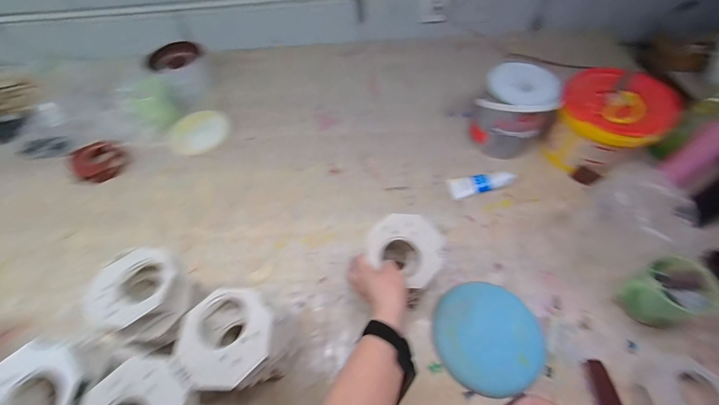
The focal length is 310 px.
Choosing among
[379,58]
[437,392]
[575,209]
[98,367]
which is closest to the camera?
[98,367]

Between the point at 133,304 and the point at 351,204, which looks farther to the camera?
the point at 351,204

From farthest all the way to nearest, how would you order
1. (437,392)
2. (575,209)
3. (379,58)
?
(379,58) → (575,209) → (437,392)

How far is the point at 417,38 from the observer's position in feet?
3.458

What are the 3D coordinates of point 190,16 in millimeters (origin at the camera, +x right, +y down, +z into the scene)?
(-581, -639, 1070)

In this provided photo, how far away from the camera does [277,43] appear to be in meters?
1.143

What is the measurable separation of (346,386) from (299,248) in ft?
1.194

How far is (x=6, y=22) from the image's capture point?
1091 mm

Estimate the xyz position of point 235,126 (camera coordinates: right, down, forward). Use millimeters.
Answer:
(-341, -210, 861)

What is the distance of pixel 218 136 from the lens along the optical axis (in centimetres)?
84.0

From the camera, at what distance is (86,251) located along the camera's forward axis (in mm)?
672

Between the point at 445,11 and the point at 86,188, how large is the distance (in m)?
1.180

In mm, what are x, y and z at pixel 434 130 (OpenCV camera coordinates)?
(218, -210, 901)

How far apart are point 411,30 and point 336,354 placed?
1040 millimetres

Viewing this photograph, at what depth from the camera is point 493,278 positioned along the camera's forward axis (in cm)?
62.4

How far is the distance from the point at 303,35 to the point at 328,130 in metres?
0.491

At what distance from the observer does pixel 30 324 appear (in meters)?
0.565

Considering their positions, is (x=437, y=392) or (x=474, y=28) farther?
(x=474, y=28)

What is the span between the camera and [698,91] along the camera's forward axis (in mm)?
873

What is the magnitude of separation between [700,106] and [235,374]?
1.048 metres

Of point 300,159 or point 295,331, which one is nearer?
point 295,331

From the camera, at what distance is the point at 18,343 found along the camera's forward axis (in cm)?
53.2

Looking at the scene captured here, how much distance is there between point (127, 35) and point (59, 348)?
3.778ft
